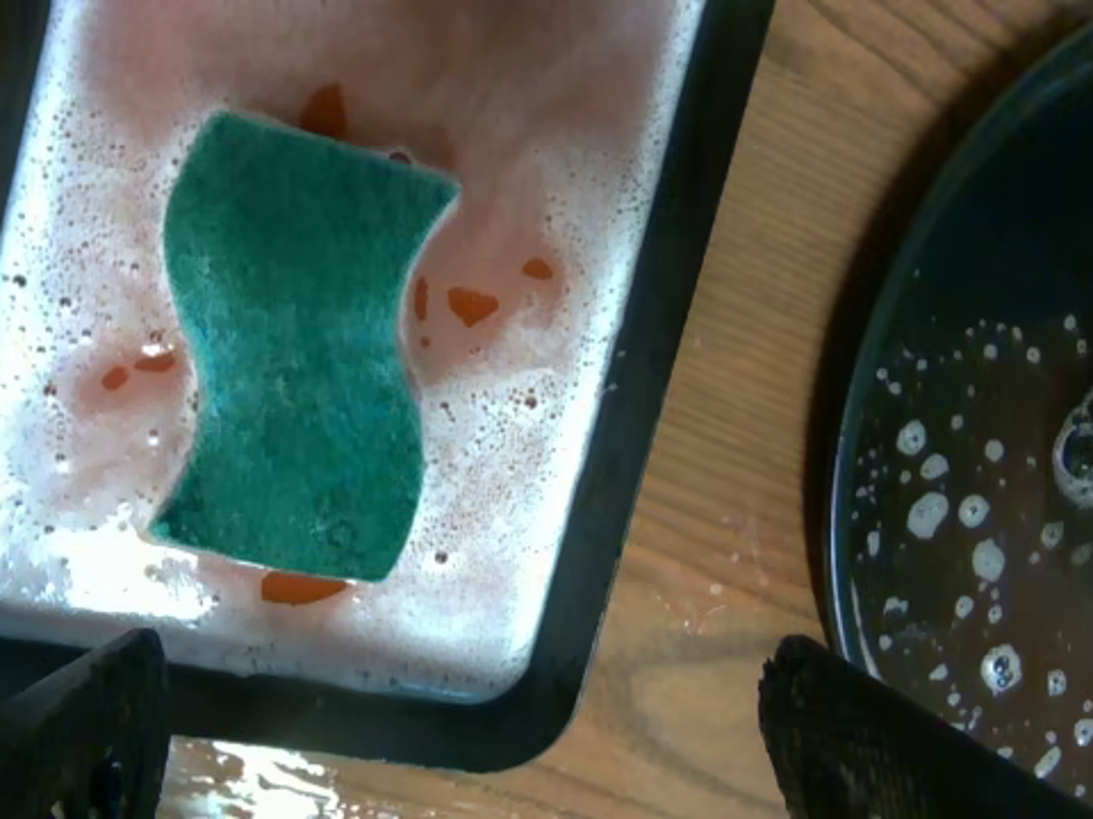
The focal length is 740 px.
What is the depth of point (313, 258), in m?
0.194
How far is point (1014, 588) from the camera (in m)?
0.290
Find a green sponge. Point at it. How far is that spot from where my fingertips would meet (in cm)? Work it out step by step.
Where the fingertips would meet: pixel (460, 672), depth ≈ 9.5 cm
Green sponge: pixel (303, 217), depth ≈ 19.3 cm
Forward = object depth - fingertip depth = 19.3 - 9.5 = 9.8 cm
Right of the fingertips ≈ -4.2 cm
Down from the fingertips ≈ -8.4 cm
Straight-line distance = √(forward² + right² + down²) = √(9.8² + (-4.2)² + (-8.4)²) = 13.6 cm
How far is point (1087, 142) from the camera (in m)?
0.266
